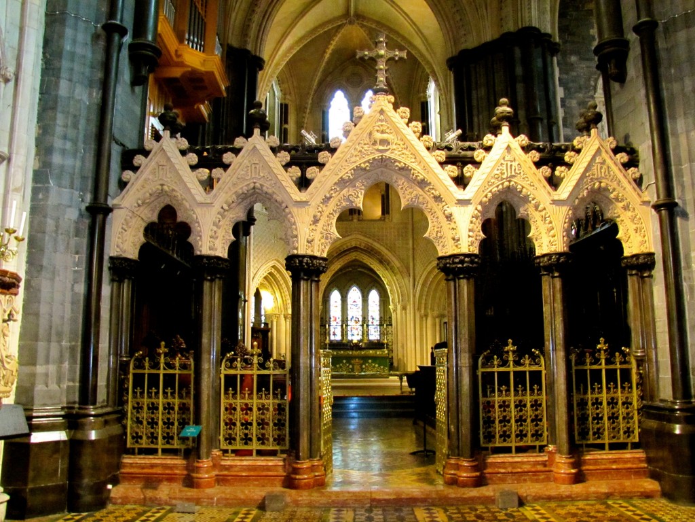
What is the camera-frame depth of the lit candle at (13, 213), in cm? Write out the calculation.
Edges: (14, 200), (11, 227)
Real span across the view ≈ 23.4 cm
Span in pixels = √((14 − 11)² + (227 − 200)²) = 27 px
Focal length ≈ 610 px
Depth = focal length × real span / span in pixels = 610 × 23.4 / 27 = 528.7 cm
